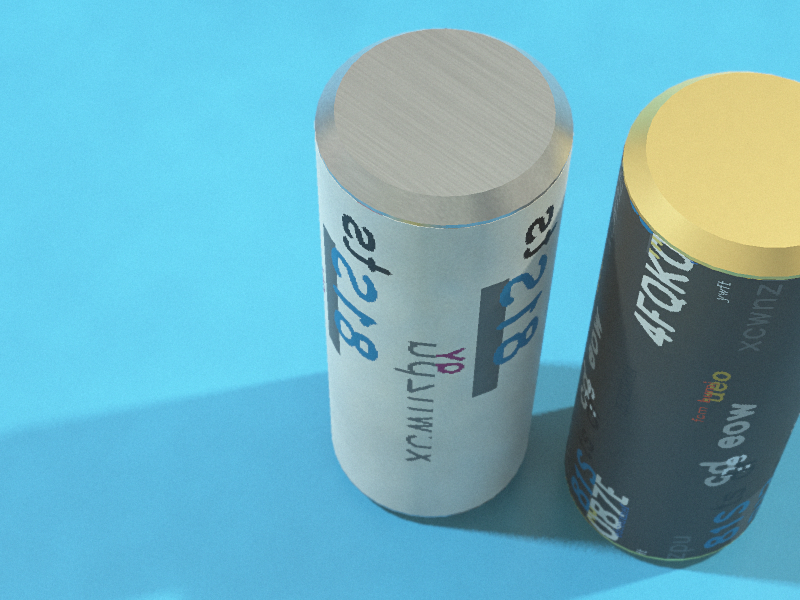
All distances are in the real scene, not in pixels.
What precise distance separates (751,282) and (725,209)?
1.5cm

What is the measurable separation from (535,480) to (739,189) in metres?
0.137

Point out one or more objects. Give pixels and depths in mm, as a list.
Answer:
- can (438, 261): 317 mm

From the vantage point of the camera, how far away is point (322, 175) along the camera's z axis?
12.66 inches

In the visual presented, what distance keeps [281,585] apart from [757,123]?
0.173m

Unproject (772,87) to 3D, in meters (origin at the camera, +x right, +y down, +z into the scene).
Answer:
(0.076, -0.044, 0.323)

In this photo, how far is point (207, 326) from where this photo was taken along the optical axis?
44.9 cm

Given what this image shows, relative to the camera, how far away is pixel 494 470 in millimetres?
401

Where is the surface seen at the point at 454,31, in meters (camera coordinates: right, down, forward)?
(0.011, -0.056, 0.331)

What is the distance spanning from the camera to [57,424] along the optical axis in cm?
43.1

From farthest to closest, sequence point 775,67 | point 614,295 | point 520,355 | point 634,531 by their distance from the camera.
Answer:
1. point 775,67
2. point 634,531
3. point 520,355
4. point 614,295

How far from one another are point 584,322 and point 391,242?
0.147 metres

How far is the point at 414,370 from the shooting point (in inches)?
13.86

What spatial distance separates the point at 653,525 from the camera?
1.281ft

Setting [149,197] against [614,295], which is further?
[149,197]

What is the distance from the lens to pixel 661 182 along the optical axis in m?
0.309

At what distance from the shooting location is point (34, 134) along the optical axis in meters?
0.489

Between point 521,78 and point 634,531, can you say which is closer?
point 521,78
